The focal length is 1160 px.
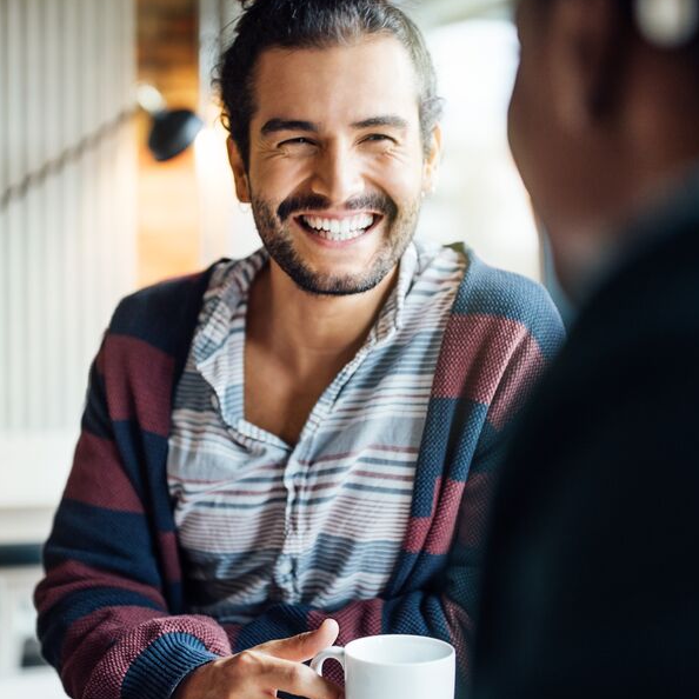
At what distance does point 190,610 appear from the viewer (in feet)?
4.08

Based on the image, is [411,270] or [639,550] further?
[411,270]

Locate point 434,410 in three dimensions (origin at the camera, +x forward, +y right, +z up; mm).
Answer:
(1159, 85, -60)

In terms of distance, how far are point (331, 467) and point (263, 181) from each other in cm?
32

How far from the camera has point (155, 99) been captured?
14.5 feet

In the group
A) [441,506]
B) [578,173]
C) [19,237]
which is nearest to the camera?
[578,173]

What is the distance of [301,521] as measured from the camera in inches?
46.3

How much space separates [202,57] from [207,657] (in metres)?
4.27

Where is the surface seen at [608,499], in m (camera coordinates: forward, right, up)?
(0.35, 0.08, -0.05)

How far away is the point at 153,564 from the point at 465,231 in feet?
8.23

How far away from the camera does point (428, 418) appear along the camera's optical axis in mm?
1159

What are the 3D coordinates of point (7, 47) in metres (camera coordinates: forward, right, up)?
(4.71, -1.39, 1.23)

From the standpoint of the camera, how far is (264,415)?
1.28 meters

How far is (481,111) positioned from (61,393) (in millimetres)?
2331

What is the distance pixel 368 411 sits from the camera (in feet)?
3.94

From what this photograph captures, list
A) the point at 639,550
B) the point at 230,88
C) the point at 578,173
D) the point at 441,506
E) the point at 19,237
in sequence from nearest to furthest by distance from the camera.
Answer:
the point at 639,550 < the point at 578,173 < the point at 441,506 < the point at 230,88 < the point at 19,237

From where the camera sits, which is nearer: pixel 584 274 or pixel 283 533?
pixel 584 274

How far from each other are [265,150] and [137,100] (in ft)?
11.8

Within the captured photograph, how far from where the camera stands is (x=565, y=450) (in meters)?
0.37

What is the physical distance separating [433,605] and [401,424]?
0.62 feet

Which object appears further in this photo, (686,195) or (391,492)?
(391,492)

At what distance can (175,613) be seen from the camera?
123 cm

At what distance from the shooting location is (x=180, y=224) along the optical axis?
4.92 m
